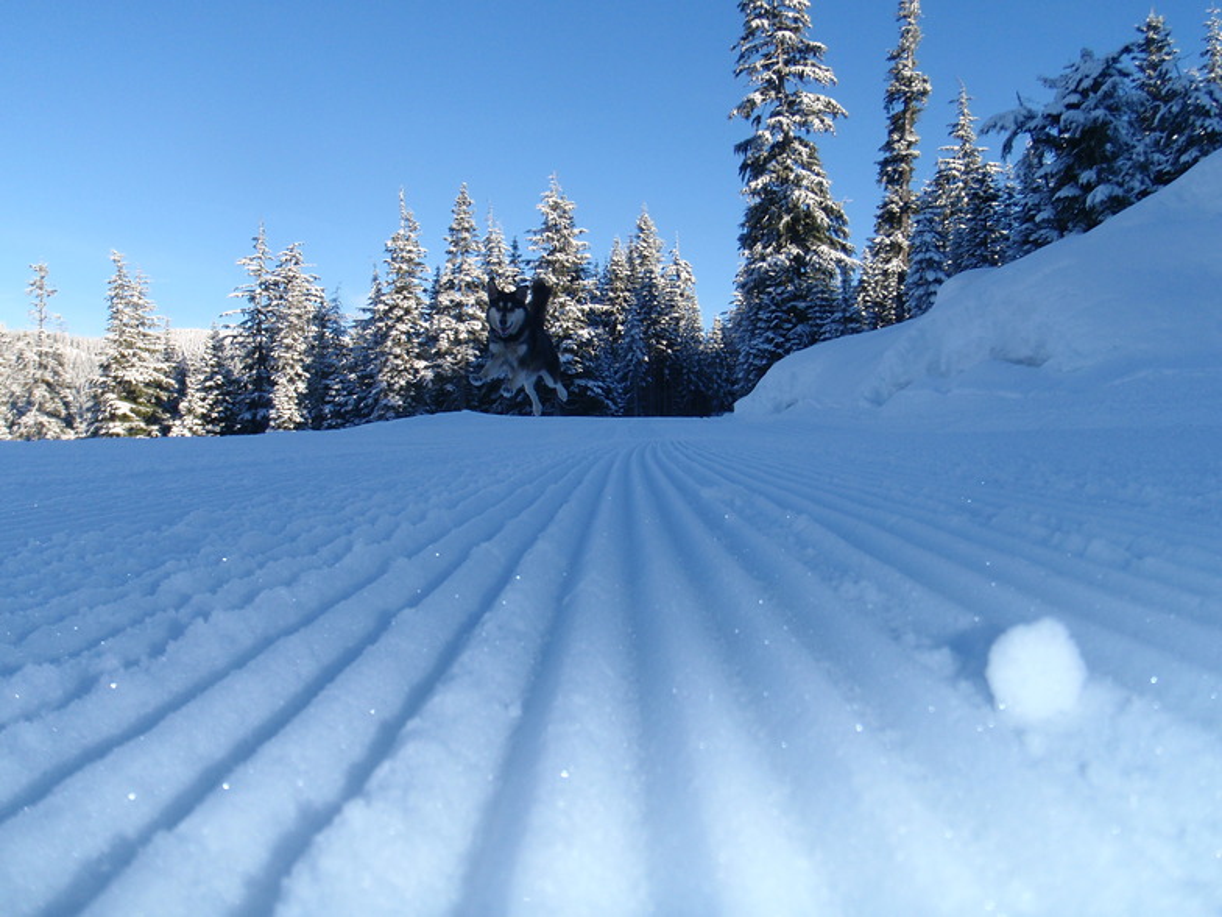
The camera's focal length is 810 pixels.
Operator: Is it more than 1000 centimetres from the camera to the black and white husky? Write 1 for yes and 0 for no.
Robot: 0
Operator: What's the distance to the spot at pixel (1041, 780) from the camera position? Use cm.
Robot: 98.1
Operator: If I'm looking through this camera, how far away is the spot at pixel (1112, 83)? Use cm.
Robot: 409.2
